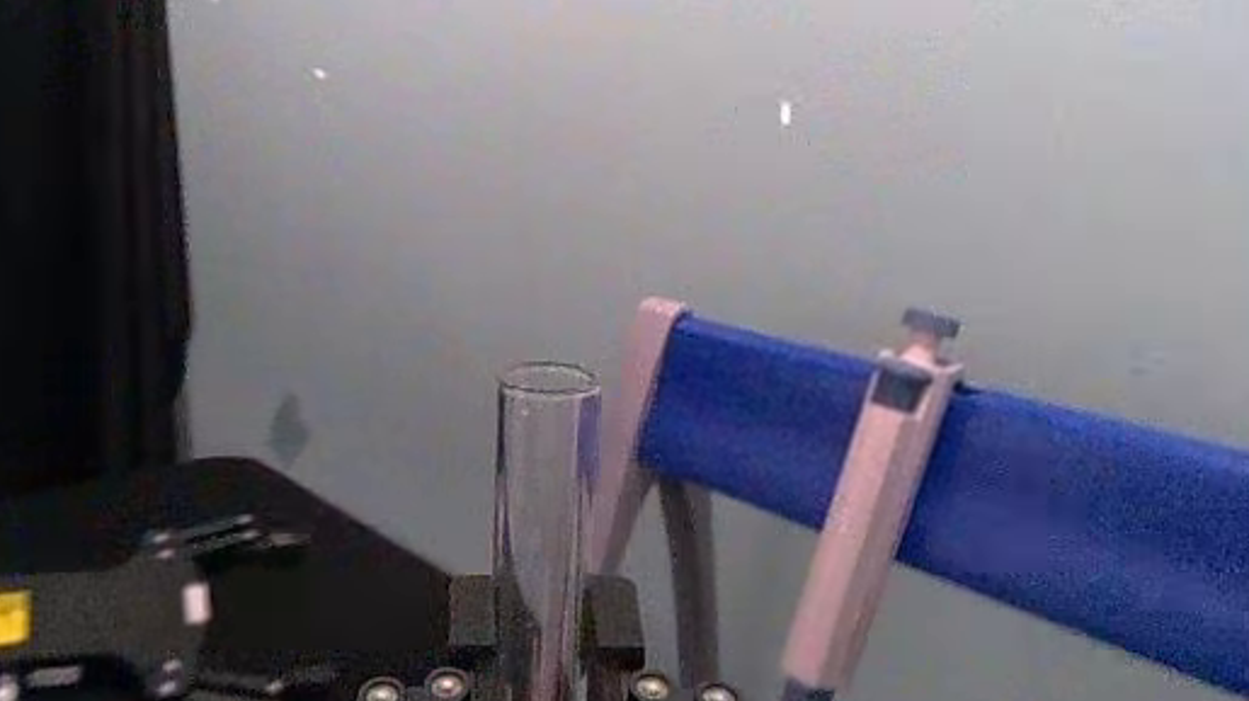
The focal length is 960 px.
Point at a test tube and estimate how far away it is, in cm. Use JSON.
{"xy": [549, 403], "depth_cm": 13.9}
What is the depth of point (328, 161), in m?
0.797
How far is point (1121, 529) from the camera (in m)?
0.293
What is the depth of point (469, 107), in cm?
66.5
